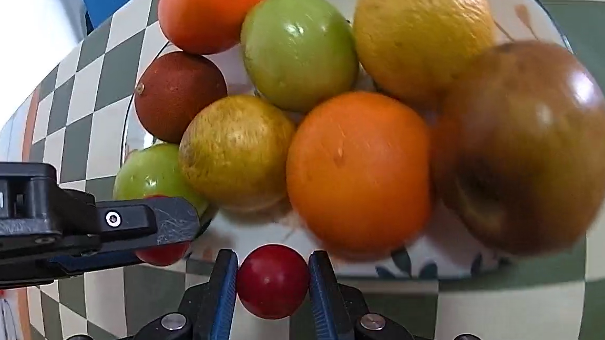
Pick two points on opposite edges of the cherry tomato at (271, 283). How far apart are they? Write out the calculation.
Actual span ≈ 3.0 cm
Endpoints: (265, 319), (279, 244)
Span in the image = √((279 − 265)² + (319 − 244)²) = 76 px
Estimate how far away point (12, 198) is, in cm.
6.4
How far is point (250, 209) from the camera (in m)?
0.149
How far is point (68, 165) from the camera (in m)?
0.341
